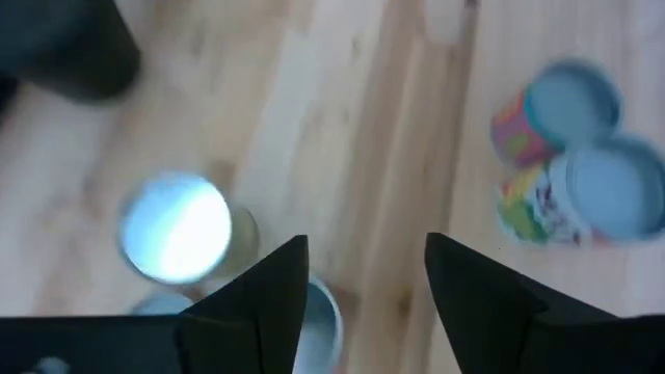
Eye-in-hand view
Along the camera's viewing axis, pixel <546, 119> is 22.5 centimeters out.
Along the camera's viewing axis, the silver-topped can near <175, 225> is 20.1 centimeters out.
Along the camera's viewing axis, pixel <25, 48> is 22.5 centimeters out.
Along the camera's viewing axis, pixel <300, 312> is 9.2 centimeters out.
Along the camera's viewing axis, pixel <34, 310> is 27.3 centimeters out.
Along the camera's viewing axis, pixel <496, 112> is 28.6 centimeters out.
